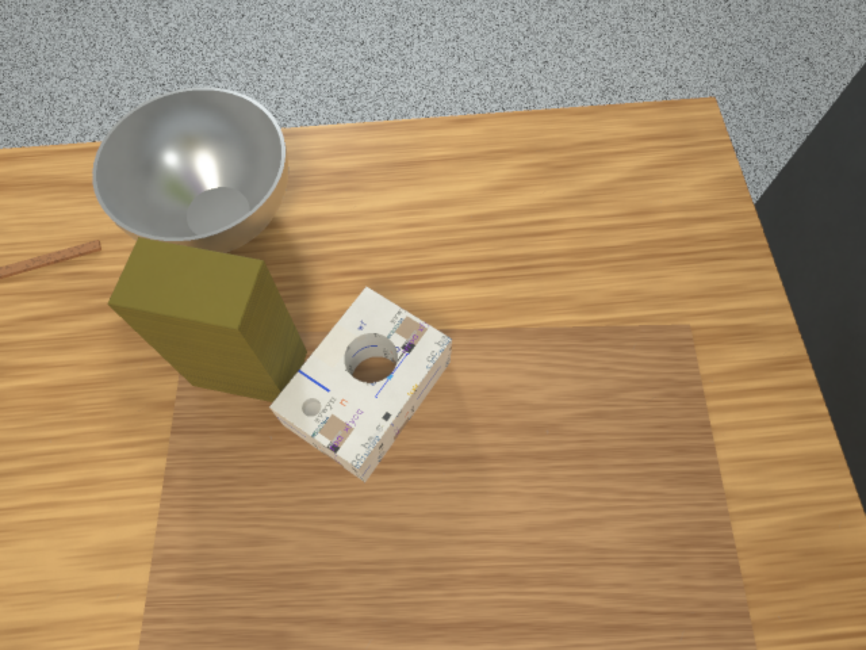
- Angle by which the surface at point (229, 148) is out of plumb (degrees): 41°
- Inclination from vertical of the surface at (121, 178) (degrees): 20°
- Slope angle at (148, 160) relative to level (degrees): 60°
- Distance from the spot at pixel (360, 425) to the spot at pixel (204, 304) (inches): 5.5 in
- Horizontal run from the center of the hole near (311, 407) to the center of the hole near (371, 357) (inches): 2.2 in
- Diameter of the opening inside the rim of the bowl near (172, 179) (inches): 5.8 in
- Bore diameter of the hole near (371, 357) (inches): 1.6 in
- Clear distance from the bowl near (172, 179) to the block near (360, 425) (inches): 4.0 in
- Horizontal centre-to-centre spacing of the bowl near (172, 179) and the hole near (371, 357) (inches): 8.6 in
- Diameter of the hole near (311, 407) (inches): 0.5 in
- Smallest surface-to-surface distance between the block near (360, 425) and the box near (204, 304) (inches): 0.2 in
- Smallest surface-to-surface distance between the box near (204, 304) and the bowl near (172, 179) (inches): 1.7 in
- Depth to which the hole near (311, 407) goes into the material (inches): 0.4 in
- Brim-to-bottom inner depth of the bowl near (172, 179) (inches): 2.9 in
